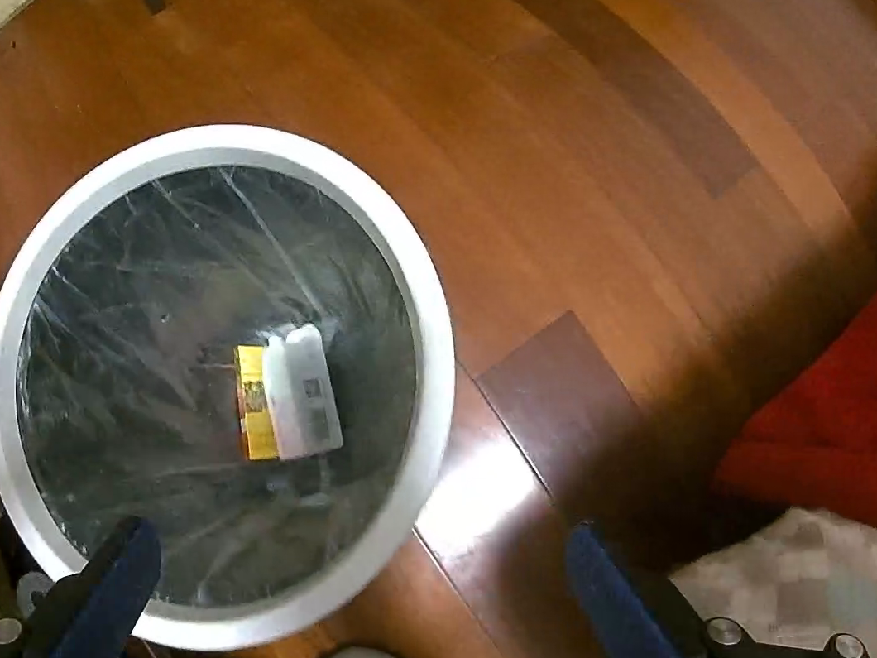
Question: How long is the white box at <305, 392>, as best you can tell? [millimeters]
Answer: 104 millimeters

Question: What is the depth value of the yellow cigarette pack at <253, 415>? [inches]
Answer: 16.9 inches

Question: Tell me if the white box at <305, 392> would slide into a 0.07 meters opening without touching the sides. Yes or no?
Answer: yes

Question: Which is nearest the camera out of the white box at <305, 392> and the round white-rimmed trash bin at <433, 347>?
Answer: the round white-rimmed trash bin

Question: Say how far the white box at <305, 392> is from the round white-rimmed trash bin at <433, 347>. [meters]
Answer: 0.255 meters

